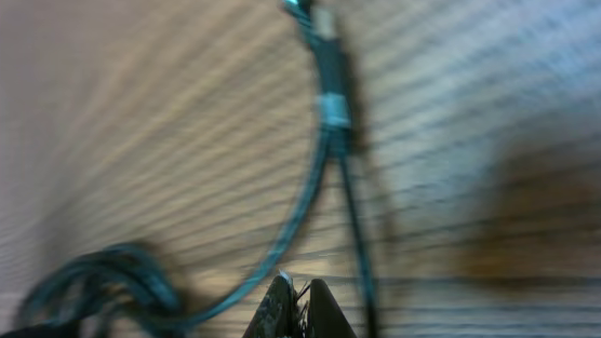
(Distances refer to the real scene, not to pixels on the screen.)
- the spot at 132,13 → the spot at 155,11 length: 1.9 cm
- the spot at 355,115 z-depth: 11.9 cm
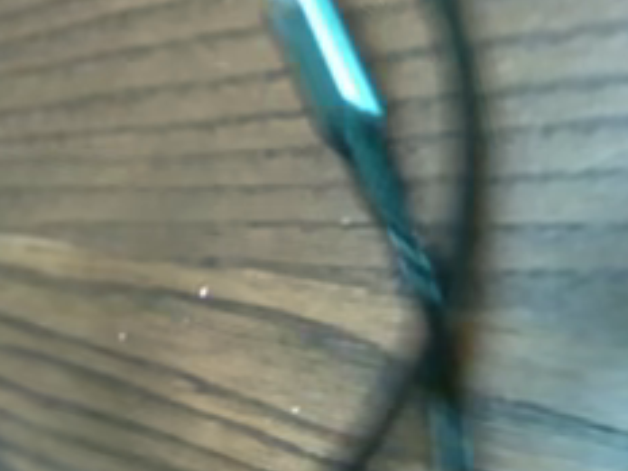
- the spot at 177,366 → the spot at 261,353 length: 1.7 cm
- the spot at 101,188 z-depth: 16.3 cm
